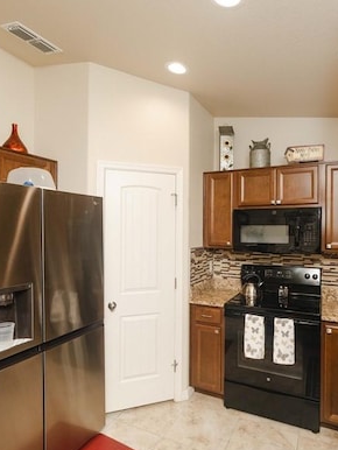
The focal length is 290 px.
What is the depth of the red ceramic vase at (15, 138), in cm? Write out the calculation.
Edges: (15, 123), (15, 152)
Physical span ≈ 20.2 cm
Span in the image = 152 - 123 = 29 px
Distance from the camera = focal length * physical span / span in the image = 290 * 20.2 / 29 = 202.0 cm
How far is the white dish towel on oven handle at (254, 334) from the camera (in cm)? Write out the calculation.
Edges: (254, 314), (254, 359)
Physical span ≈ 36.3 cm
Span in the image = 359 - 314 = 45 px
Distance from the camera = focal length * physical span / span in the image = 290 * 36.3 / 45 = 233.9 cm
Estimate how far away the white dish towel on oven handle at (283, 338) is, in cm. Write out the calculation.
Edges: (283, 318), (283, 365)
Physical span ≈ 36.5 cm
Span in the image = 365 - 318 = 47 px
Distance from the camera = focal length * physical span / span in the image = 290 * 36.5 / 47 = 225.2 cm
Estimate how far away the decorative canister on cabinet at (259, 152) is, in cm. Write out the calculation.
Edges: (266, 137), (266, 167)
Physical span ≈ 28.7 cm
Span in the image = 167 - 137 = 30 px
Distance from the camera = focal length * physical span / span in the image = 290 * 28.7 / 30 = 277.4 cm
